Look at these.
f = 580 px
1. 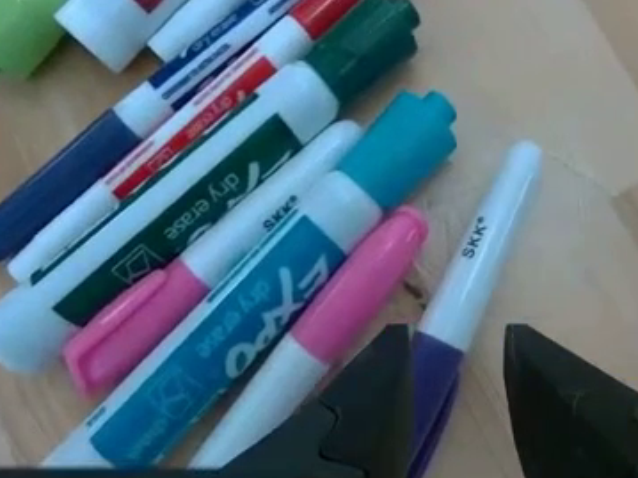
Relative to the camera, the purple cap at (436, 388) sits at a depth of 12 centimeters.
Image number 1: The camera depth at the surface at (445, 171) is 14 centimeters.
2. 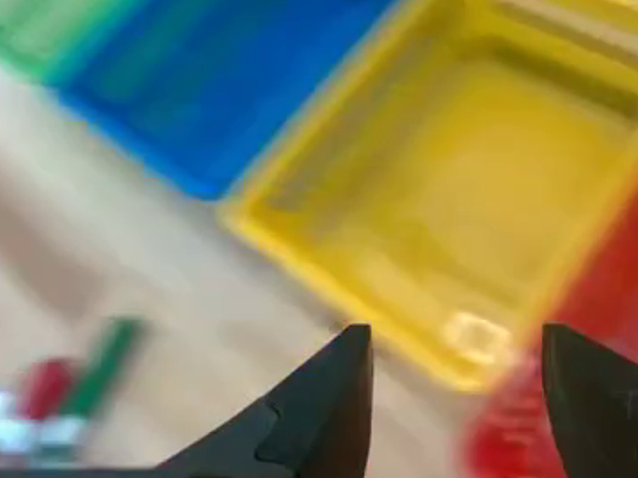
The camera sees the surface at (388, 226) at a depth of 25 centimeters.
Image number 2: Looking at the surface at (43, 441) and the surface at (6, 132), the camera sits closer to the surface at (43, 441).
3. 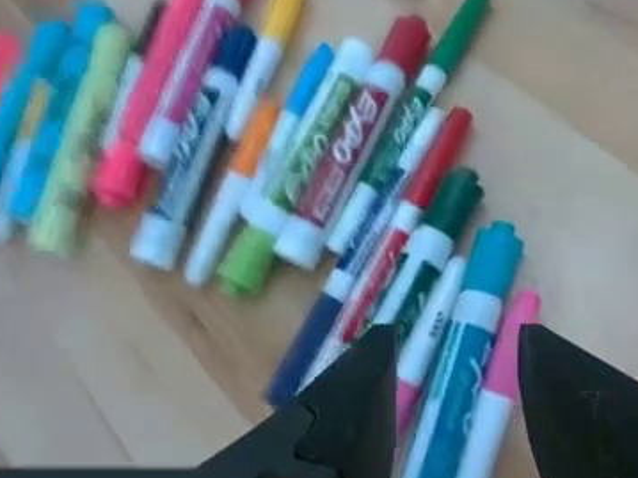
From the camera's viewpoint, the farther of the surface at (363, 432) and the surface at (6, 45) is the surface at (6, 45).
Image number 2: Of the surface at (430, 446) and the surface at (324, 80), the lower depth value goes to the surface at (430, 446).
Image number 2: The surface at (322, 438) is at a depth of 7 centimeters.
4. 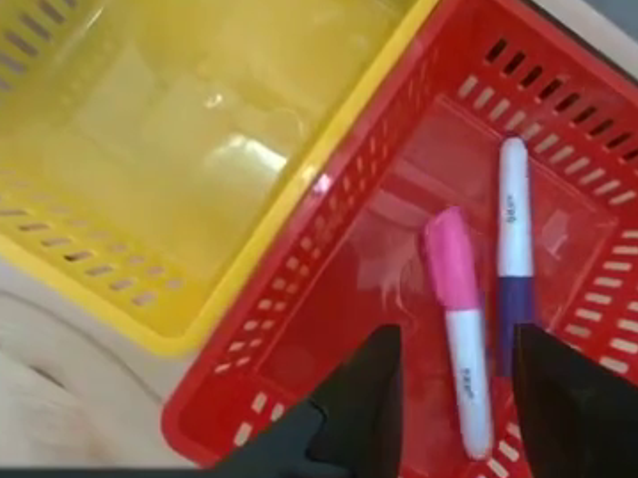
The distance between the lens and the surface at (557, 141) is 20 centimeters.
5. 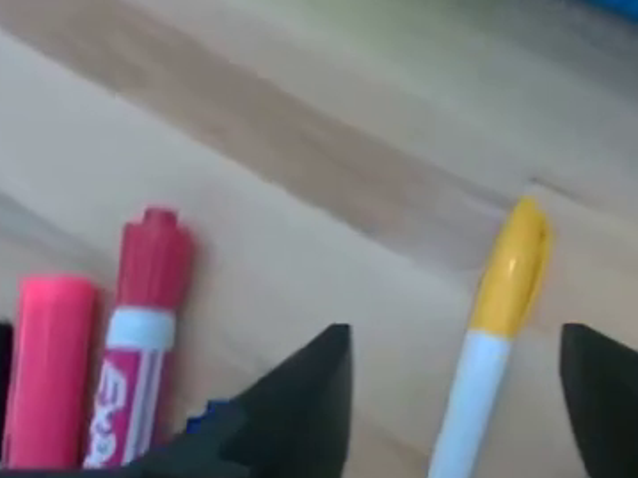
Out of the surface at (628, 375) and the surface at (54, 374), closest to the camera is the surface at (628, 375).
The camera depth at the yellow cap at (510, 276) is 15 centimeters.
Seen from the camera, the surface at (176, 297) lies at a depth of 17 centimeters.
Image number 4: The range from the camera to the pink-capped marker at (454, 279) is 20 centimeters.
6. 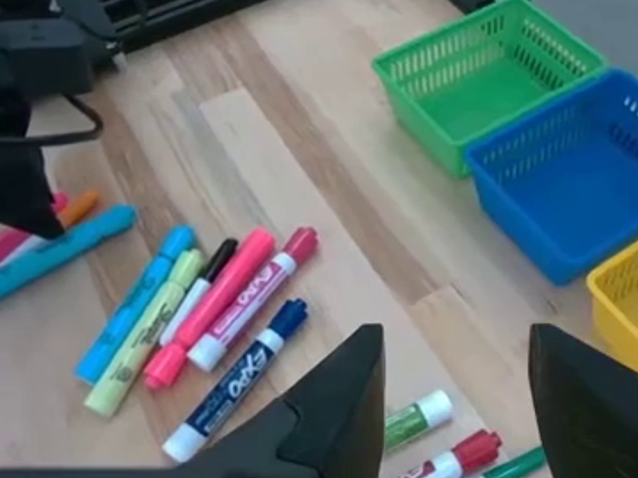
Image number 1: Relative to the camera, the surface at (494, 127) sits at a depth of 14 centimeters.
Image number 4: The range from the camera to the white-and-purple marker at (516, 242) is 20 centimeters.
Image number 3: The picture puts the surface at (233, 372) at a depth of 24 centimeters.
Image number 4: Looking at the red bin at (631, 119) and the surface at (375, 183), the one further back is the surface at (375, 183).
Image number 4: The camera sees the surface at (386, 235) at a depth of 21 centimeters.
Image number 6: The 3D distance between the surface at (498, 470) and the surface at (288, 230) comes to 22 centimeters.
